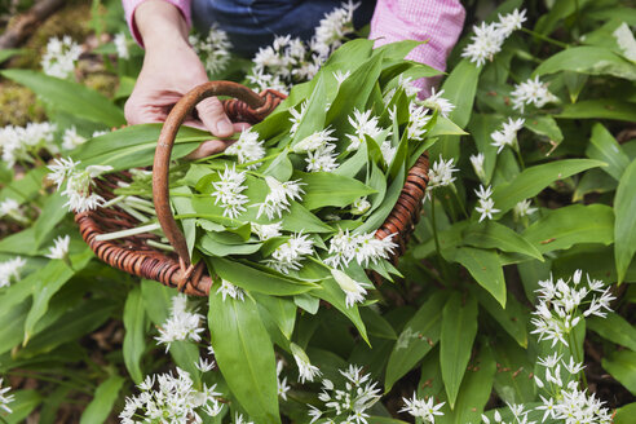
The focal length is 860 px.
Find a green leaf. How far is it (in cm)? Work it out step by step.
Pixel: (538, 181)
Edges: (493, 199), (601, 162)
Size in the image = √((601 − 493)² + (199 − 162)²) = 114 px
Actual size ≈ 11.1 cm
Depth = focal length × actual size ÷ size in the image = 860 × 11.1 ÷ 114 = 83.7 cm
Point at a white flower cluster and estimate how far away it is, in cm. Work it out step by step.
Pixel: (568, 305)
Edges: (531, 331), (603, 285)
Size in the image = √((603 − 531)² + (331 − 285)²) = 85 px
Actual size ≈ 7.1 cm
Depth = focal length × actual size ÷ size in the image = 860 × 7.1 ÷ 85 = 71.8 cm
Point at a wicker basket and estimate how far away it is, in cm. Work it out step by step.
Pixel: (179, 260)
Edges: (78, 224), (427, 159)
Size in the image = √((427 − 78)² + (224 − 159)²) = 355 px
Actual size ≈ 31.8 cm
Depth = focal length × actual size ÷ size in the image = 860 × 31.8 ÷ 355 = 77.0 cm
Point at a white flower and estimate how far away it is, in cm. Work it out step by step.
Pixel: (180, 323)
Edges: (166, 350), (186, 297)
Size in the image = √((186 − 166)² + (350 − 297)²) = 57 px
Actual size ≈ 5.2 cm
Depth = focal length × actual size ÷ size in the image = 860 × 5.2 ÷ 57 = 78.5 cm
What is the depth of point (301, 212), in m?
0.733
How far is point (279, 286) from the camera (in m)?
0.721
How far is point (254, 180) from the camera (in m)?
0.750
